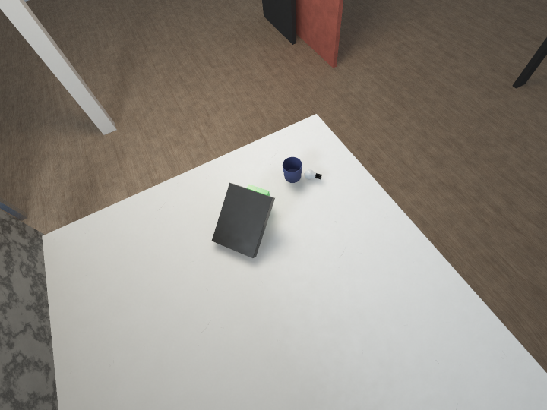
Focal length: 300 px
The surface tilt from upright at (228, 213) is 58 deg.
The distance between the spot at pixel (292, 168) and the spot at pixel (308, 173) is 6.4cm.
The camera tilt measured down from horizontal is 59 deg.
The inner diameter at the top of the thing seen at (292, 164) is 5.3cm.
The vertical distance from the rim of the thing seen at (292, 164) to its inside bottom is 5.2cm.
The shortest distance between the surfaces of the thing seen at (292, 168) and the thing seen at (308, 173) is 0.9cm.
